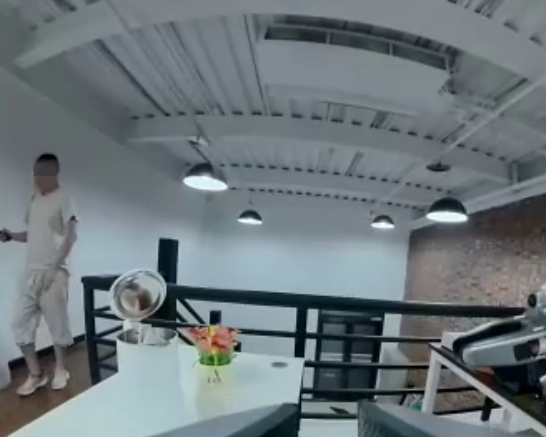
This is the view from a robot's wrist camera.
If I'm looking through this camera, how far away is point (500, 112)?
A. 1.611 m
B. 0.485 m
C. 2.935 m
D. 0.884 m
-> A
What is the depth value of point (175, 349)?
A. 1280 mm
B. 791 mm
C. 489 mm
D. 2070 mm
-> C
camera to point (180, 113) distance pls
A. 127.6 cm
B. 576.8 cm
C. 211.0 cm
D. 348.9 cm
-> D
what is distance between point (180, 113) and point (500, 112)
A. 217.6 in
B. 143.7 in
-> B
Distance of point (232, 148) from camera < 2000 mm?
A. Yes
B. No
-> B
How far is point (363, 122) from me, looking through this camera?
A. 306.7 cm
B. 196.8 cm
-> A
